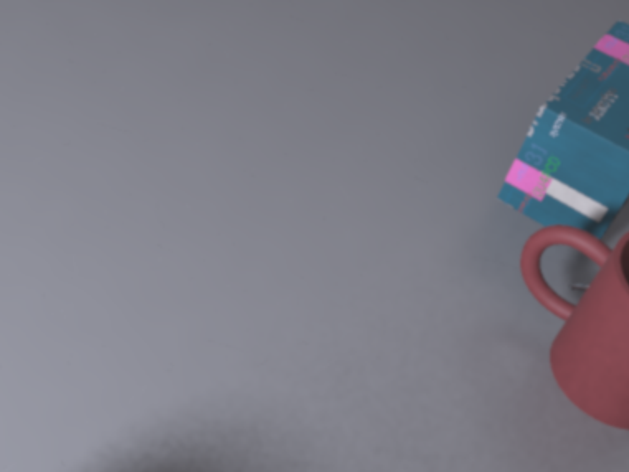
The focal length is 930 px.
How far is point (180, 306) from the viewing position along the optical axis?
19.27 inches

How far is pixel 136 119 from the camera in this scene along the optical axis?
0.574m

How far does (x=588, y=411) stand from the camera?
1.620 feet

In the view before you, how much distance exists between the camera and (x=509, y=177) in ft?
1.866

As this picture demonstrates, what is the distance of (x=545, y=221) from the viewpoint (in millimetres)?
573

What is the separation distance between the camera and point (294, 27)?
2.177 feet

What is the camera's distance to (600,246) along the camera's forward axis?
0.472 metres

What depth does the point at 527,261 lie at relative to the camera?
1.645 feet
